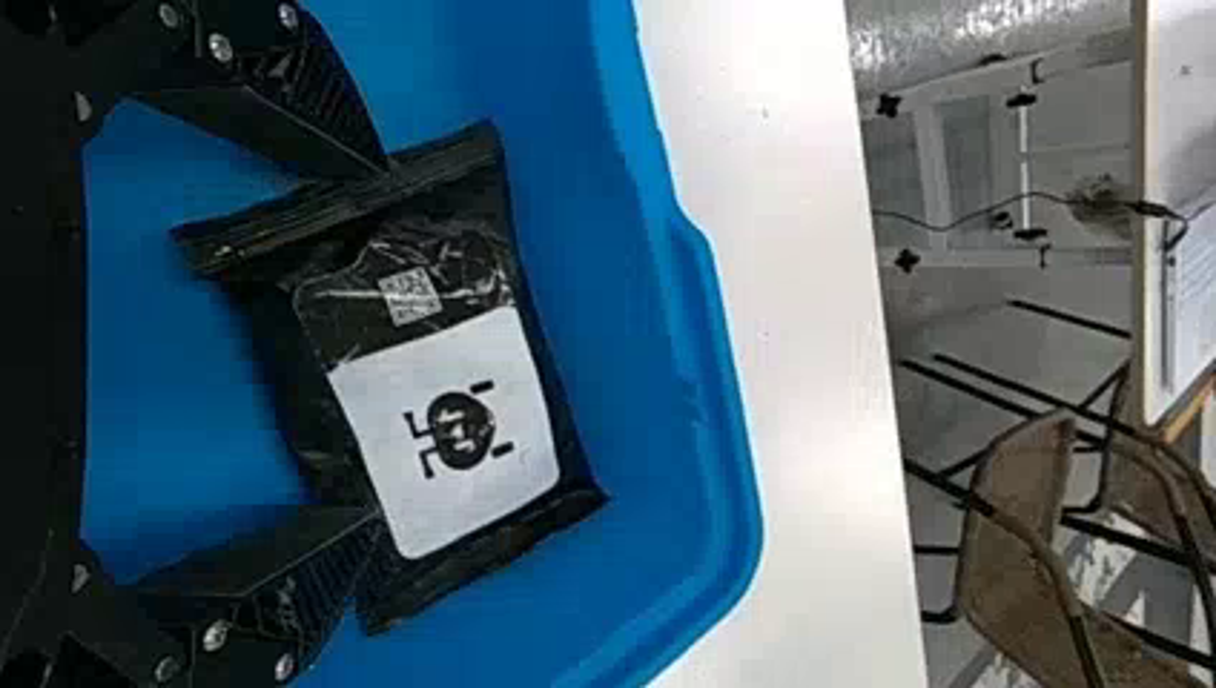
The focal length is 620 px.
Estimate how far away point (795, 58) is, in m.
0.293
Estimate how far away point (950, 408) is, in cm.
190.3
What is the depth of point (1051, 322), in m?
2.251
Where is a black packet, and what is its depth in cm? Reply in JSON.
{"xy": [365, 268], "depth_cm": 17.1}
